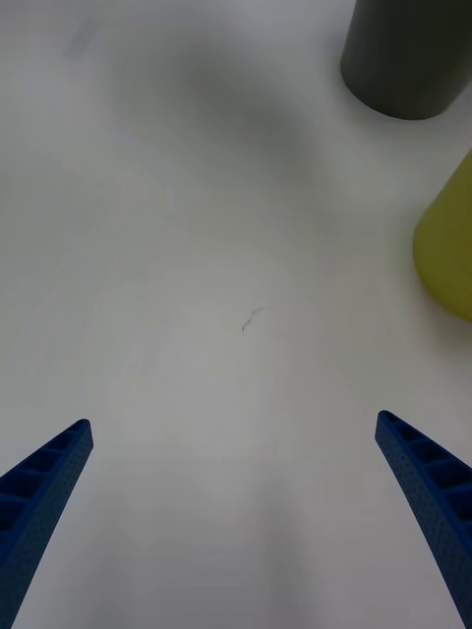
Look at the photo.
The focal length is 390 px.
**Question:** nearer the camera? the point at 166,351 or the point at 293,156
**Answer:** the point at 166,351

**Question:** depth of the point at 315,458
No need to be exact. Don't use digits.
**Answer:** three hundred nineteen millimetres

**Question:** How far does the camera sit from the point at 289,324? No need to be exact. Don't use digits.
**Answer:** three hundred sixty-three millimetres

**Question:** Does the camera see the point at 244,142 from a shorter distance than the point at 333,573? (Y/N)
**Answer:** N

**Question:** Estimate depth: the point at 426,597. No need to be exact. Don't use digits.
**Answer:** two hundred ninety-five millimetres

